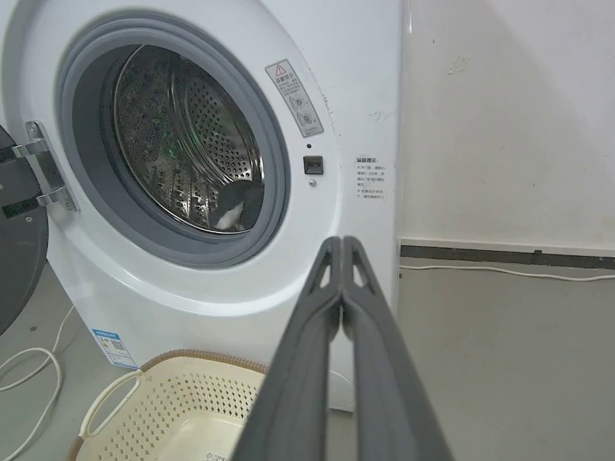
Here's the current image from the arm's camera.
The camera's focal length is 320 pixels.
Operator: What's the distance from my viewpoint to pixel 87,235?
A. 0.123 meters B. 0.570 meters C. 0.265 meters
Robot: B.
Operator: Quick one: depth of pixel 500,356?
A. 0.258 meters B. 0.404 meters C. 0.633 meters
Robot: C.
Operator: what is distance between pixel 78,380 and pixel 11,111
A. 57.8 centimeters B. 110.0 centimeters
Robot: A.
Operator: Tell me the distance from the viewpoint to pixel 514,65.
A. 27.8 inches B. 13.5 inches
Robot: A.
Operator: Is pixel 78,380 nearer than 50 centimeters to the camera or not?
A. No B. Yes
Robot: A.
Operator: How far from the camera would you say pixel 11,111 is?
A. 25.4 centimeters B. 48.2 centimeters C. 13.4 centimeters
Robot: B.
